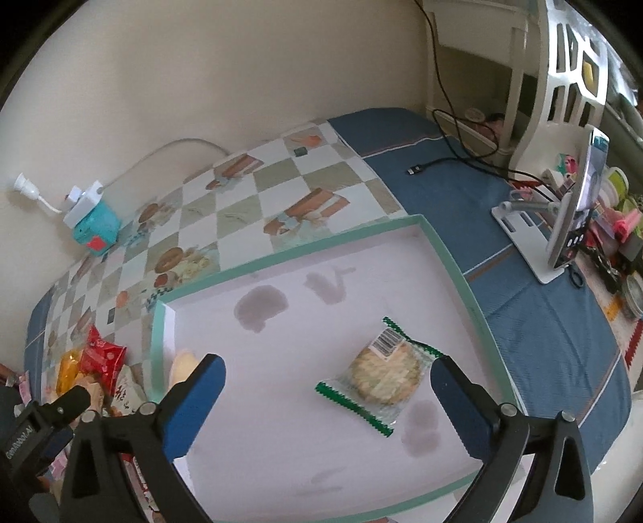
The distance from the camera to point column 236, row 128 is 14in.
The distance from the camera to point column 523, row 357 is 7in.
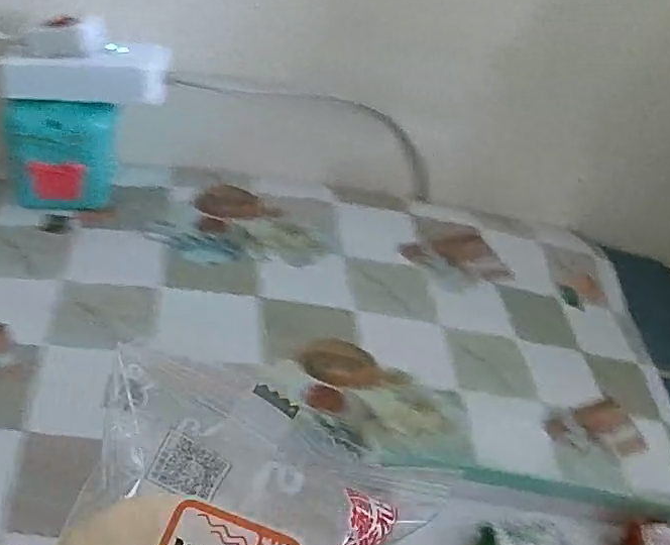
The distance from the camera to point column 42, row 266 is 15in.
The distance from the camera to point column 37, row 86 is 15in.
